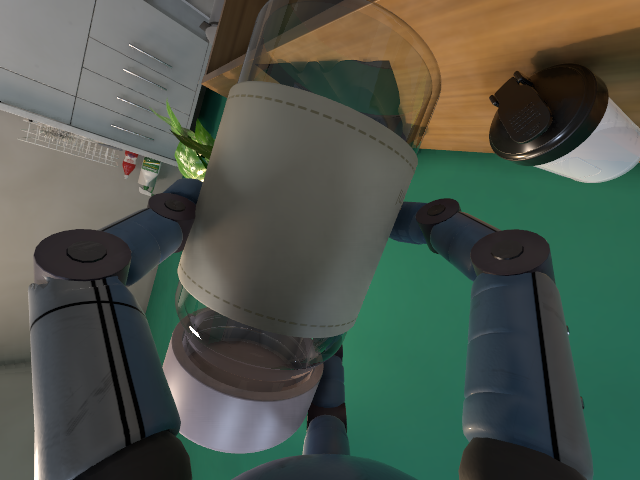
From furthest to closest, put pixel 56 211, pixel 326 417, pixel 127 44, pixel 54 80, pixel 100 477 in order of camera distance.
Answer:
pixel 56 211, pixel 127 44, pixel 54 80, pixel 326 417, pixel 100 477

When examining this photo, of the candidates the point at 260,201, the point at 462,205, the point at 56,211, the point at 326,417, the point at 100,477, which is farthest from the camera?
the point at 56,211

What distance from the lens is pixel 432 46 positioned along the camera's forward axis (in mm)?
273

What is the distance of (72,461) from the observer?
38 millimetres

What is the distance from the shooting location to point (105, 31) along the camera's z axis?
4.238ft

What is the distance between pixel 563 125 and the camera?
220 millimetres

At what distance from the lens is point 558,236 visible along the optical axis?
39.9cm

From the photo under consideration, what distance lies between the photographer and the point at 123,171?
1.96 meters

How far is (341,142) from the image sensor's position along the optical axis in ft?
0.25

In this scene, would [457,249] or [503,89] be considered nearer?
[457,249]

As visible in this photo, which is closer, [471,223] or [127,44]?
[471,223]

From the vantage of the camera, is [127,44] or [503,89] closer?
[503,89]

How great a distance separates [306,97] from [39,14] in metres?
1.91

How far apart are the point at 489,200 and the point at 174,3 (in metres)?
1.96

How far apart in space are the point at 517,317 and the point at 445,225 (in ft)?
0.14

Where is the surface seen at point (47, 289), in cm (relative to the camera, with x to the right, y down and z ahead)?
(-5.7, 1.0, 5.4)

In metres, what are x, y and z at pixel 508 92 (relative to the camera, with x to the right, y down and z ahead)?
(0.179, -0.140, 0.246)

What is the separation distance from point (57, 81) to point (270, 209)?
1.87 metres

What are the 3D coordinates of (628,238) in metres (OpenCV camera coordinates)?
(0.413, -0.002, 0.347)

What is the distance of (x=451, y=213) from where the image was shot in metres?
0.09

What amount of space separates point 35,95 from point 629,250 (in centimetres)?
207.9

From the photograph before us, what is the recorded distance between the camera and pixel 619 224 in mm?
355

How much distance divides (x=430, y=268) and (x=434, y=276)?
0.02 meters
